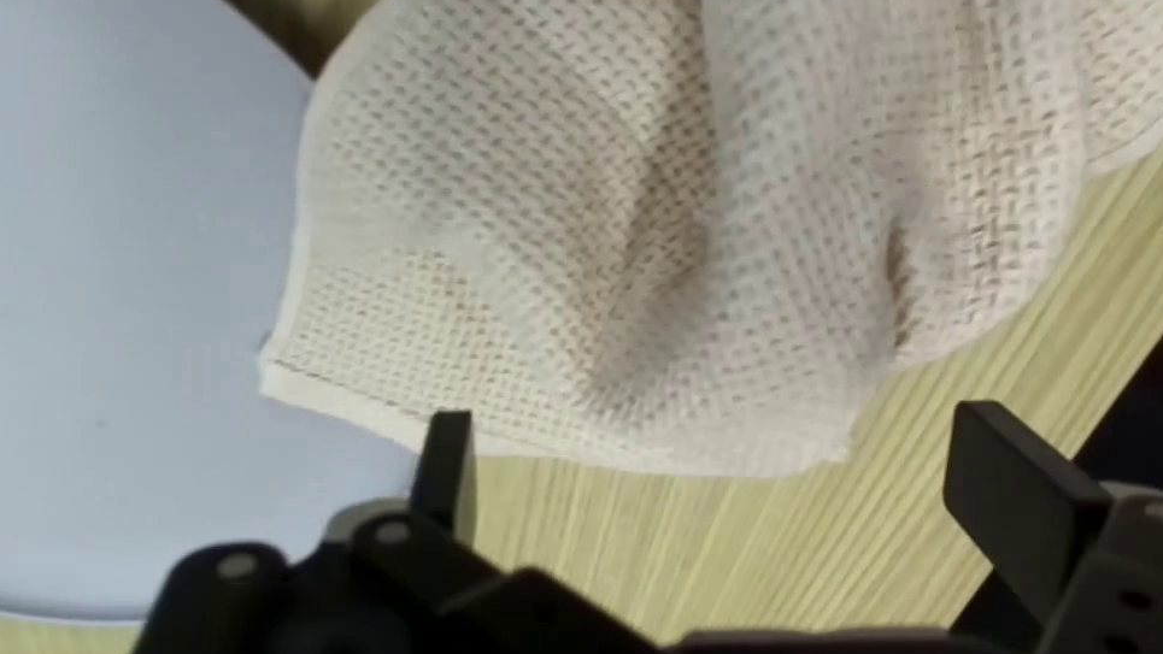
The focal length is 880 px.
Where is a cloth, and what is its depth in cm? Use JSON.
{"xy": [539, 193], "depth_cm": 21.0}
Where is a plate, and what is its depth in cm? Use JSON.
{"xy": [21, 265], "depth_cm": 25.6}
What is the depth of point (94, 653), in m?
0.377
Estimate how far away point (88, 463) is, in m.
0.303
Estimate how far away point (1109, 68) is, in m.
0.218
